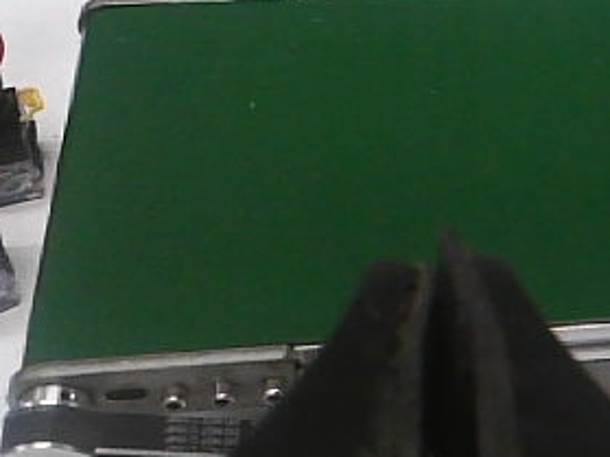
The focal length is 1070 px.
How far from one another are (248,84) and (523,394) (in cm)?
30.6

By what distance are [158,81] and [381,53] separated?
0.08 m

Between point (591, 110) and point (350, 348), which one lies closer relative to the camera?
point (350, 348)

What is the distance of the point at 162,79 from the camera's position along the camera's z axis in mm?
387

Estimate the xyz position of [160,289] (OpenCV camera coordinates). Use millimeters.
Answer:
(-43, 18, 335)

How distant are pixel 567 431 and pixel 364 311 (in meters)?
0.03

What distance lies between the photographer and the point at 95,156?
36.9 cm

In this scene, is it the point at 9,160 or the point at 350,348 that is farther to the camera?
the point at 9,160

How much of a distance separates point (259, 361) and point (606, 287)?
106 mm

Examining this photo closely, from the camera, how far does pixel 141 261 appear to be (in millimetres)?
342

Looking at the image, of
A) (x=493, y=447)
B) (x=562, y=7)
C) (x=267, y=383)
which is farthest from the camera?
(x=562, y=7)

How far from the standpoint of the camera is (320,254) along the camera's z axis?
0.34m

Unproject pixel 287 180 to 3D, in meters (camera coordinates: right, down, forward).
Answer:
(-0.006, -0.016, 0.357)

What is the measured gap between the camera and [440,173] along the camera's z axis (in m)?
0.35

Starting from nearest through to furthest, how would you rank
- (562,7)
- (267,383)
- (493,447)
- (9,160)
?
(493,447) → (267,383) → (562,7) → (9,160)

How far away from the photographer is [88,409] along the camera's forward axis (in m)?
0.32

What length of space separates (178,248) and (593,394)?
10.43 inches

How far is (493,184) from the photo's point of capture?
0.35 m

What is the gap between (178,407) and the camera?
0.33m

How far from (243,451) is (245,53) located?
0.32 meters

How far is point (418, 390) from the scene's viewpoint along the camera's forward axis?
0.09 m

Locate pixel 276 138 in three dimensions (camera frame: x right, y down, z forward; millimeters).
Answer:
(-10, -30, 368)

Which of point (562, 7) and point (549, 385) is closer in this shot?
point (549, 385)
